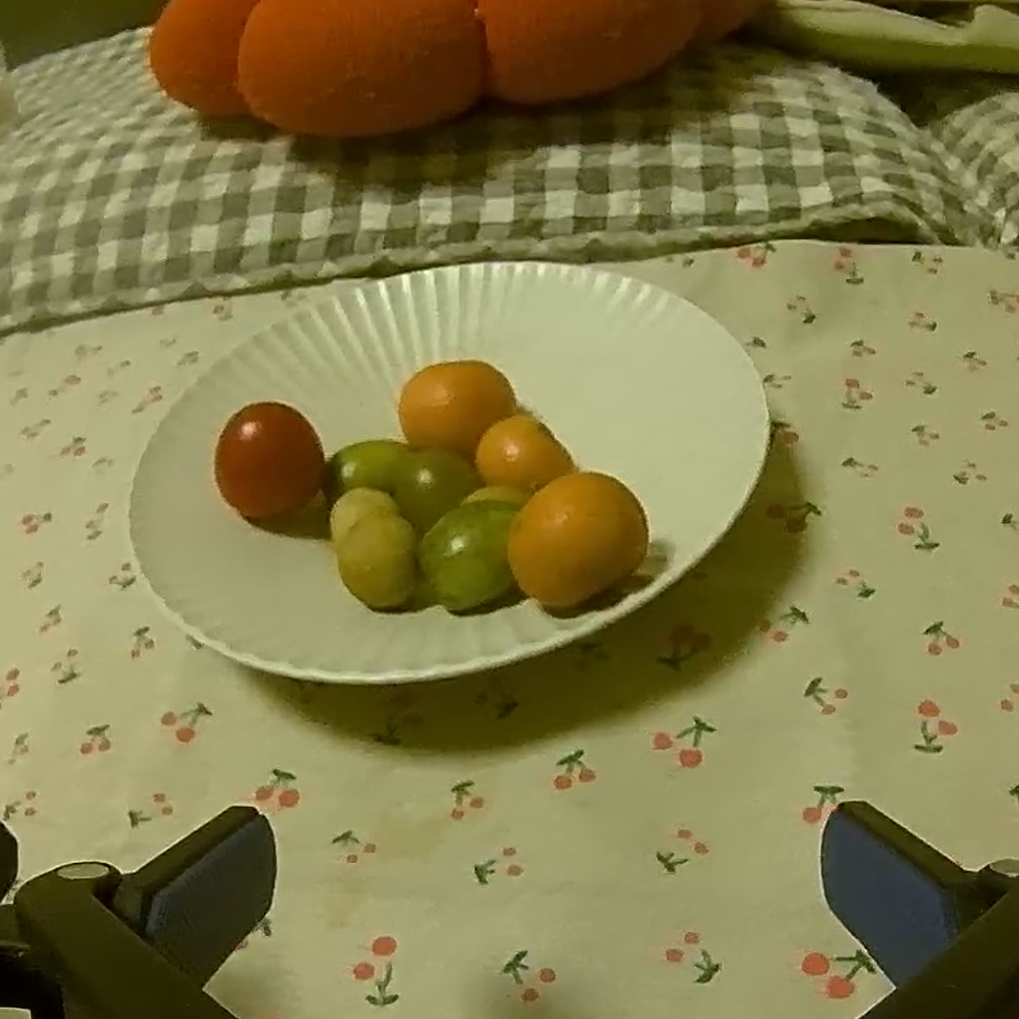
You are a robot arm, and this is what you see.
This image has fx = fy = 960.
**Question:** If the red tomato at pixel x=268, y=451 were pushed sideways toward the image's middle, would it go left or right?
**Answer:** Right

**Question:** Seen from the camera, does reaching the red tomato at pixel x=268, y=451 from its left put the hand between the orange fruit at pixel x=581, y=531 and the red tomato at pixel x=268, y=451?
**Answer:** No

